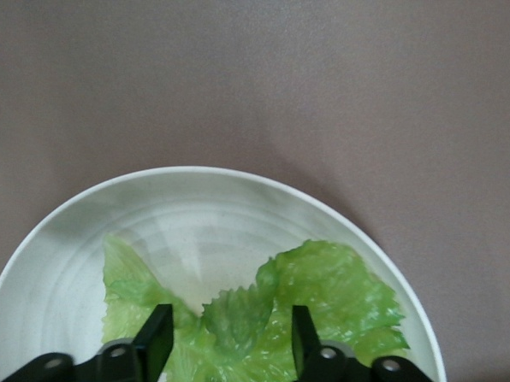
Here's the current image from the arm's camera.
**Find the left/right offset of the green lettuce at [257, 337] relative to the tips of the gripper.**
1.3 cm right

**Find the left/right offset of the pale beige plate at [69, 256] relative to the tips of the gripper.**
8.1 cm left

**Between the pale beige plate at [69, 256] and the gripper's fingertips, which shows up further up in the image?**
the pale beige plate at [69, 256]

